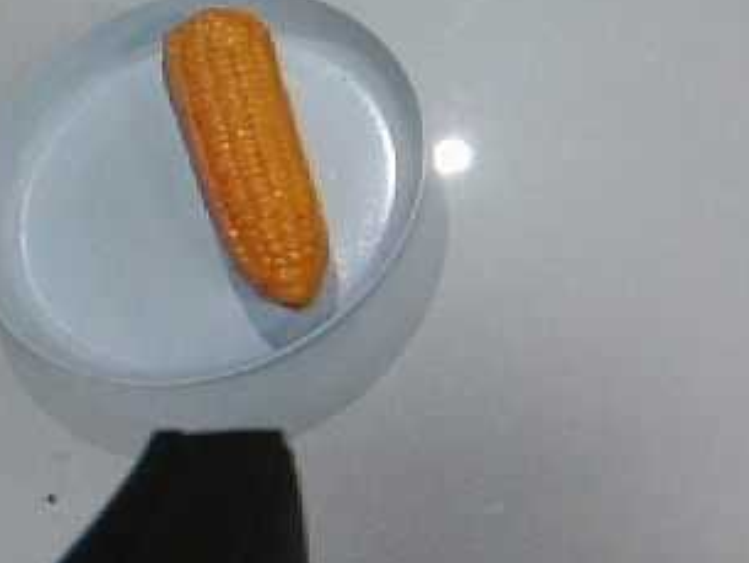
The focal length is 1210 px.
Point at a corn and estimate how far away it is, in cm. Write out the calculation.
Location: (219, 57)
Edges: (198, 173), (301, 143)
Size in pixels = √((301 − 198)² + (173 − 143)²) = 107 px
Actual size ≈ 4.0 cm
Depth = focal length × actual size ÷ size in pixels = 1210 × 4.0 ÷ 107 = 45.2 cm
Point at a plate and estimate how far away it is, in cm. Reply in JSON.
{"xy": [99, 261], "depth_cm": 48.6}
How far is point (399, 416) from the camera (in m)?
0.45
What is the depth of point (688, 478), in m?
0.43
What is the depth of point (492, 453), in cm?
43.9
